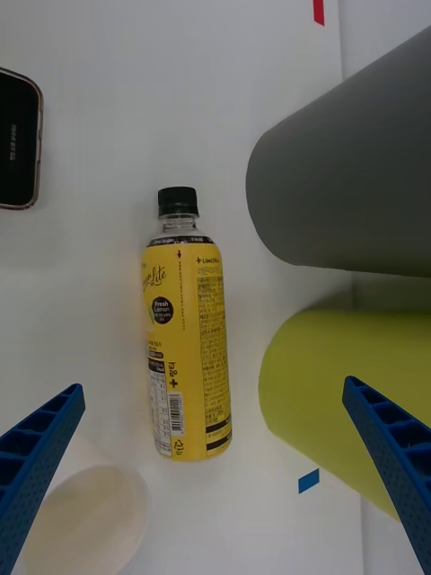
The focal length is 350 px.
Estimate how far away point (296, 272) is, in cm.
40.0
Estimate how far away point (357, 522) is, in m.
0.483
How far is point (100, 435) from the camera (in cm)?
27.7
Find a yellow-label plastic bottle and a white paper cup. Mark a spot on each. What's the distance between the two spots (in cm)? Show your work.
Yellow-label plastic bottle: at (186, 349), depth ≈ 25.1 cm
White paper cup: at (81, 517), depth ≈ 26.5 cm
Difference in the image plane ≈ 15.4 cm
Depth difference = 26.5 - 25.1 = 1.4 cm
Distance = √(difference in the image plane² + depth difference²) = √(15.4² + 1.4²) = 15.5 cm
